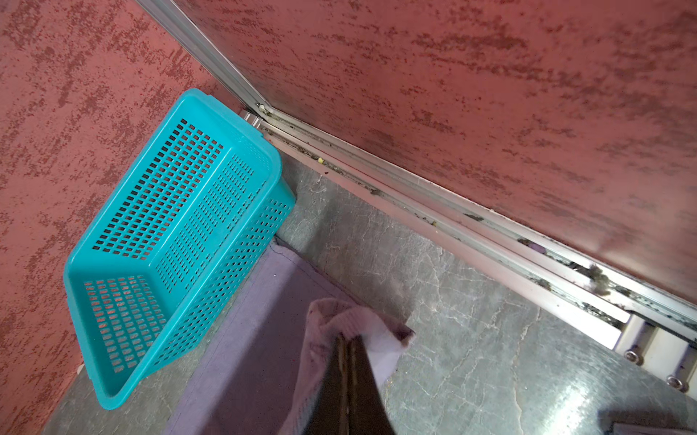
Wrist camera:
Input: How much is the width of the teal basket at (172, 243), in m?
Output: 0.249 metres
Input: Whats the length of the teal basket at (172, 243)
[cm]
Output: 35.7 centimetres
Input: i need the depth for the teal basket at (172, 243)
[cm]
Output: 46.1 centimetres
